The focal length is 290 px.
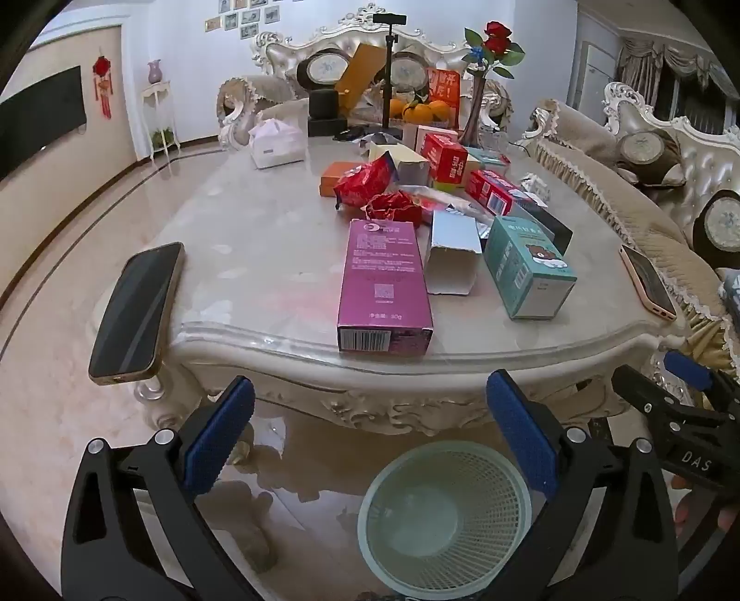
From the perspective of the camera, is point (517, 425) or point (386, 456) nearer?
point (517, 425)

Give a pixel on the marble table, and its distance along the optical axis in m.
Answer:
(259, 259), 0.251 m

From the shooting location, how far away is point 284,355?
0.186 m

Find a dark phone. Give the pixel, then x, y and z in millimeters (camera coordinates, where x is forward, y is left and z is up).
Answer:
(138,309), at (183, 195, -8)

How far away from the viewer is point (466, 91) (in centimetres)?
119.0

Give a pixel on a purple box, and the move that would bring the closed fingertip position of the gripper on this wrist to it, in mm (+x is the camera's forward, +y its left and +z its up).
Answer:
(384,286), offset (56, -10, 43)

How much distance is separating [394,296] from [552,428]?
0.419ft

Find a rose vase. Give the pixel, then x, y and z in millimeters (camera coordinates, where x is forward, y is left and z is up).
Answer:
(474, 108), at (535, -252, 459)

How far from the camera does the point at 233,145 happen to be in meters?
1.347

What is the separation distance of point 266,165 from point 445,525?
2.580 feet

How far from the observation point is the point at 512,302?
0.205 m

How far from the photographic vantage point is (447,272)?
0.213m

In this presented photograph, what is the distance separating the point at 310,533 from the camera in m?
0.430

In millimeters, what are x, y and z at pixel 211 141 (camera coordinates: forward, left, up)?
(2586, 1860, 1862)

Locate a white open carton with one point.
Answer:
(451, 256)

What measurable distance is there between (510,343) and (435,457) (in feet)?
0.929

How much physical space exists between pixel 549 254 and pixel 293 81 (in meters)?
2.131

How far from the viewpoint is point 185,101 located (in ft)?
7.026

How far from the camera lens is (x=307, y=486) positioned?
507mm

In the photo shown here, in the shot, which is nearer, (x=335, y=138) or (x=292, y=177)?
(x=292, y=177)

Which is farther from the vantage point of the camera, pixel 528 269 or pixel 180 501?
pixel 528 269

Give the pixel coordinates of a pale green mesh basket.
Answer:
(444, 518)

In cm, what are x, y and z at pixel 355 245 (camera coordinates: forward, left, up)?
(21.9, 1.0, 4.3)
